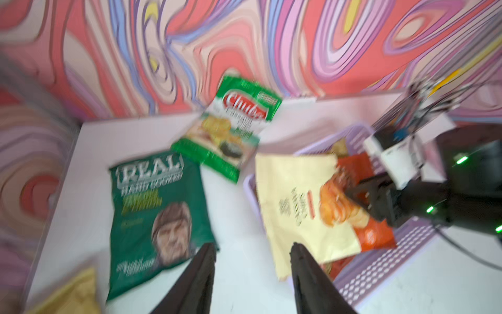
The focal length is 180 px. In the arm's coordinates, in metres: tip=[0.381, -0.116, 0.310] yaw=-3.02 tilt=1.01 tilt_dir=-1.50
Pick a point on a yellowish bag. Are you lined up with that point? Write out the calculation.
Yellowish bag: at (74, 300)
Going straight down, the gripper lands at: (241, 263)
Error right in the picture ≈ -0.265 m
Error up in the picture ≈ -0.046 m
Picture right, in the arm's axes = (cos(yaw), sin(yaw)) = (cos(-3.02), sin(-3.02)) = (-0.993, -0.121)
Picture up, in the arm's axes = (-sin(yaw), cos(yaw)) = (0.121, -0.993)
Move = error right * picture right + error up * picture up = -0.265 * (-0.993, -0.121) + (-0.046) * (0.121, -0.993) = (0.258, 0.078) m
Target = tip + move = (0.381, -0.116) + (0.258, 0.078) = (0.639, -0.038) m
Distance to move = sqrt(0.258^2 + 0.078^2) = 0.270 m
Lined up (within 0.02 m)? 0.270 >= 0.02, so no
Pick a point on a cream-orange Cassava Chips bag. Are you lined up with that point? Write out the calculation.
Cream-orange Cassava Chips bag: at (291, 178)
Going straight down, the gripper lands at: (241, 263)
Error right in the picture ≈ 0.100 m
Error up in the picture ≈ 0.143 m
Picture right, in the arm's axes = (cos(yaw), sin(yaw)) = (cos(-3.02), sin(-3.02)) = (-0.993, -0.121)
Picture up, in the arm's axes = (-sin(yaw), cos(yaw)) = (0.121, -0.993)
Move = error right * picture right + error up * picture up = 0.100 * (-0.993, -0.121) + 0.143 * (0.121, -0.993) = (-0.082, -0.154) m
Target = tip + move = (0.381, -0.116) + (-0.082, -0.154) = (0.299, -0.270) m
Distance to move = sqrt((-0.082)^2 + (-0.154)^2) = 0.174 m
Lined up (within 0.02 m)? 0.174 >= 0.02, so no
